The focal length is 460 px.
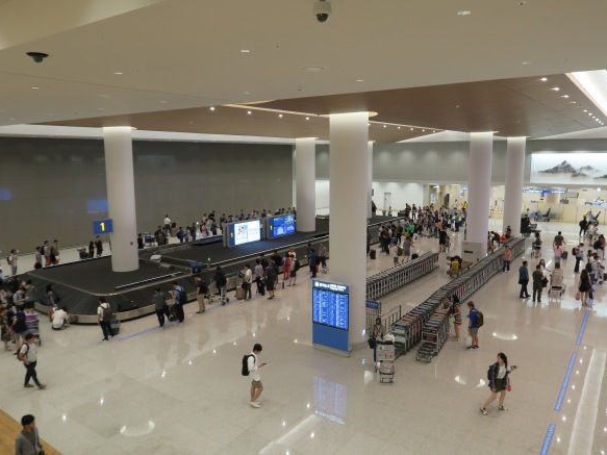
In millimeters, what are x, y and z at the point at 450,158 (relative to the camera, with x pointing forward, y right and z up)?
(39768, 12630, 5909)

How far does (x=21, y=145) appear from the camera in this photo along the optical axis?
23253 mm

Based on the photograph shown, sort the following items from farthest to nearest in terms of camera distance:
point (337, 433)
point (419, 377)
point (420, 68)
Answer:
point (419, 377) > point (337, 433) > point (420, 68)

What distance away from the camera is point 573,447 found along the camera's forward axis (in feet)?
25.0

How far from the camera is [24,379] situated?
10327mm

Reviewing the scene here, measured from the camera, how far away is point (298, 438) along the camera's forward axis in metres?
7.93

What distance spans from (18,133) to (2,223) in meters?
5.91

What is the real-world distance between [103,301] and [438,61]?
438 inches

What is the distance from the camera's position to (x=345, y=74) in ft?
21.1

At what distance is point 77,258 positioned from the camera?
2379 cm

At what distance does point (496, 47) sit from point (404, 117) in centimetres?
1146

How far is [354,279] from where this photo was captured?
1217 centimetres

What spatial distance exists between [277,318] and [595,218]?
32.4m

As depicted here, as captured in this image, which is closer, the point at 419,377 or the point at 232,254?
the point at 419,377

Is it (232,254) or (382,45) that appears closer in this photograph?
(382,45)

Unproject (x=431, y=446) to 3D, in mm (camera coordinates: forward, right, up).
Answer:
(7672, 2125, -3627)

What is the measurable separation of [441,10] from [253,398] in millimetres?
7618

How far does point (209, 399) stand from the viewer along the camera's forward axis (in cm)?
933

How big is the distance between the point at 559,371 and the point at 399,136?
21.9 meters

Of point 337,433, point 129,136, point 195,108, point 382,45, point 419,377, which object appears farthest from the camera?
point 129,136

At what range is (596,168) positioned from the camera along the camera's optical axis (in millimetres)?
33488

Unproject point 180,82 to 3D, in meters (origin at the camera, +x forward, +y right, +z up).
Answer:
(6.99, -1.85, 2.18)
